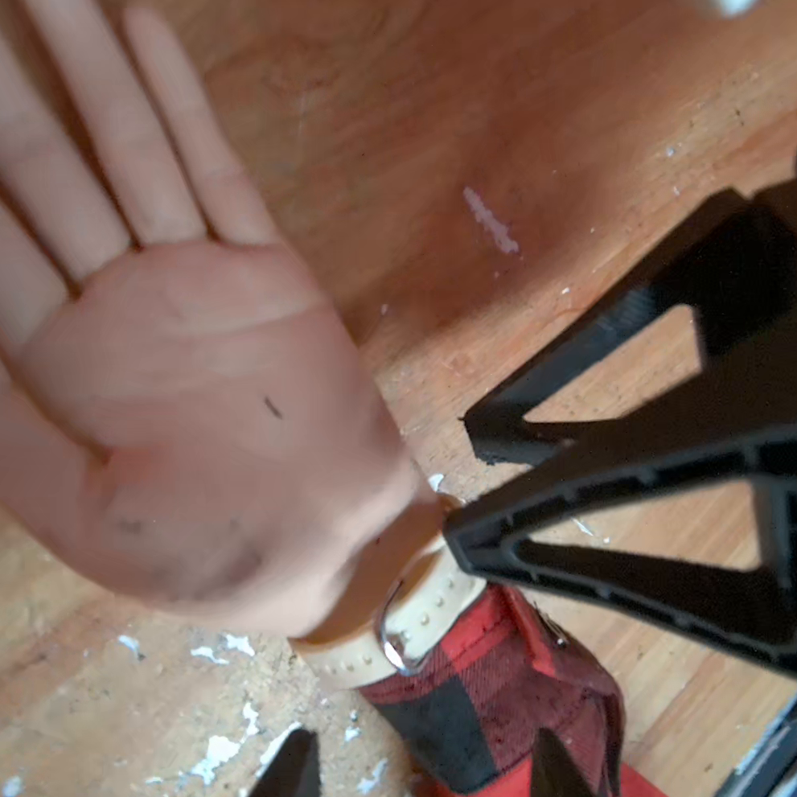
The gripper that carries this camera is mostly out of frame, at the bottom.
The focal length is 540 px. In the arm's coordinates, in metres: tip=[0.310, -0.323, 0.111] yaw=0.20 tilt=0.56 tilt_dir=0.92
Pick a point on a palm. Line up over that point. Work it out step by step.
Palm: at (166, 412)
Where the gripper would land: (350, 656)
Error right in the image ~ -0.038 m
Error up in the image ~ 0.056 m
Image right, in the arm's axes = (cos(yaw), sin(yaw)) = (cos(0.20), sin(0.20)) = (0.980, 0.199)
Image up, in the arm's axes = (-sin(yaw), cos(yaw)) = (-0.199, 0.980)
Move = error right * image right + error up * image up = -0.038 * (0.980, 0.199) + 0.056 * (-0.199, 0.980) = (-0.048, 0.047) m
New position = tip + move = (0.310, -0.323) + (-0.048, 0.047) = (0.262, -0.276) m
Length of the move = sqrt((-0.048)**2 + 0.047**2) = 0.067 m
Lined up already (within 0.02 m)? 0.067 >= 0.02, so no
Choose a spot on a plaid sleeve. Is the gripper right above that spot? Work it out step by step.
Plaid sleeve: at (503, 684)
Where the gripper would land: (350, 656)
Error right in the image ~ 0.044 m
Error up in the image ~ -0.018 m
Image right, in the arm's axes = (cos(yaw), sin(yaw)) = (cos(0.20), sin(0.20)) = (0.980, 0.199)
Image up, in the arm's axes = (-sin(yaw), cos(yaw)) = (-0.199, 0.980)
Move = error right * image right + error up * image up = 0.044 * (0.980, 0.199) + (-0.018) * (-0.199, 0.980) = (0.047, -0.009) m
New position = tip + move = (0.310, -0.323) + (0.047, -0.009) = (0.357, -0.332) m
Length of the move = sqrt(0.047**2 + (-0.009)**2) = 0.048 m
Lined up (within 0.02 m)? 0.048 >= 0.02, so no
